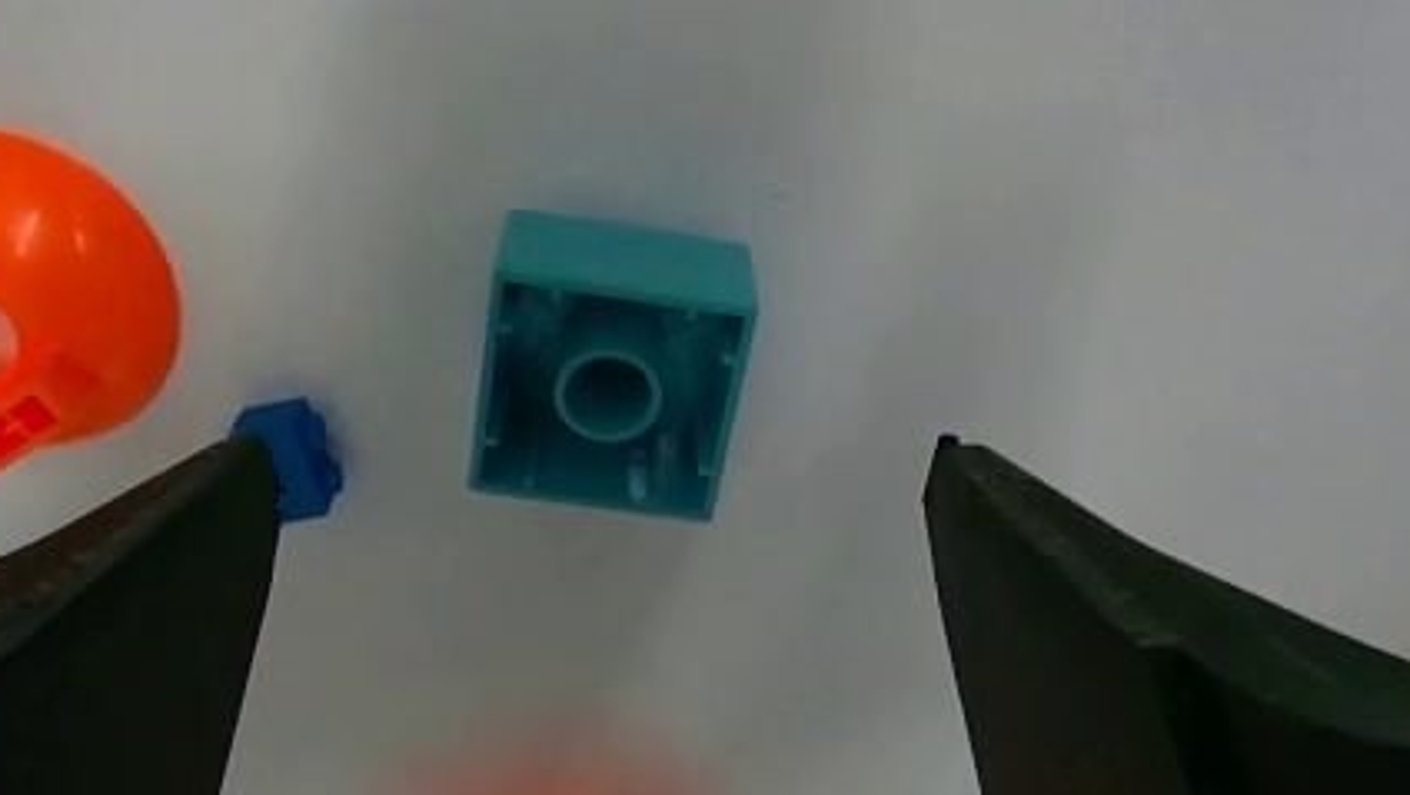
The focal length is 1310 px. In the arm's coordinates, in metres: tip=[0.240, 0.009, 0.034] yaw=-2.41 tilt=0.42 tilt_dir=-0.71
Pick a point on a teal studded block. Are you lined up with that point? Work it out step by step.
Teal studded block: at (620, 324)
Spot straight below the gripper: (609, 417)
Offset right in the picture ≈ 0.002 m
Offset up in the picture ≈ 0.011 m
Picture right, in the arm's axes = (cos(yaw), sin(yaw)) = (cos(-2.41), sin(-2.41)) = (-0.744, -0.668)
Picture up, in the arm's axes = (-sin(yaw), cos(yaw)) = (0.668, -0.744)
Move = offset right × picture right + offset up × picture up = 0.002 × (-0.744, -0.668) + 0.011 × (0.668, -0.744) = (0.006, -0.010) m
Target = tip + move = (0.240, 0.009) + (0.006, -0.010) = (0.246, -0.001) m
Length of the move = √(0.006² + (-0.010)²) = 0.012 m
Lined up (within 0.02 m)? 0.012 < 0.02, so yes
